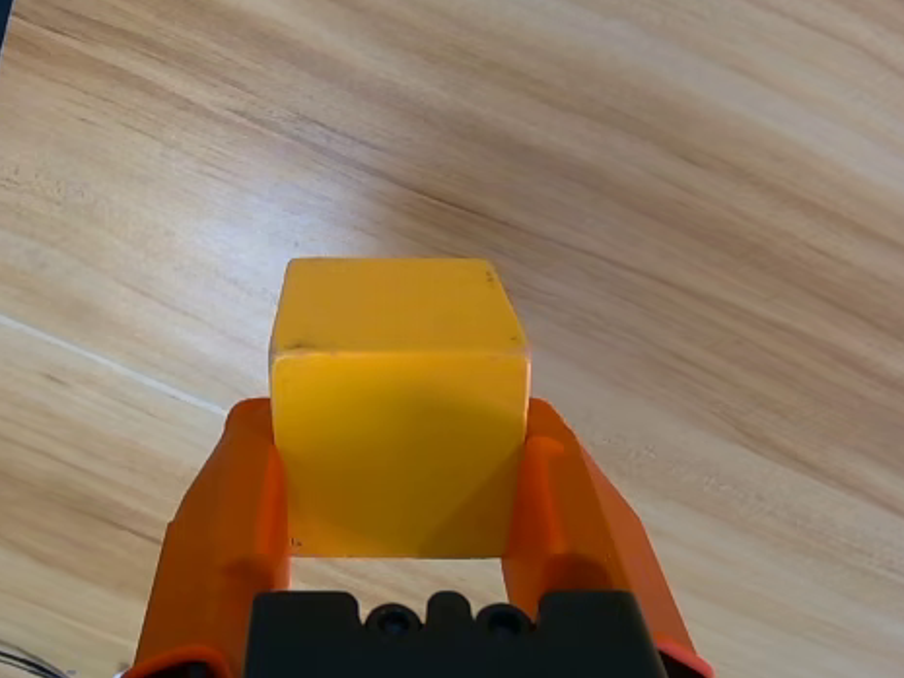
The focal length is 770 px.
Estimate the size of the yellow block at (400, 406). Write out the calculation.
Physical size ≈ 5.4 cm
Endpoints: (400, 261), (400, 554)
Size in the image = 554 - 261 = 293 px
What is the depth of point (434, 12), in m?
0.224
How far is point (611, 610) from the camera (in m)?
0.081
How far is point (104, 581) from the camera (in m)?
0.298
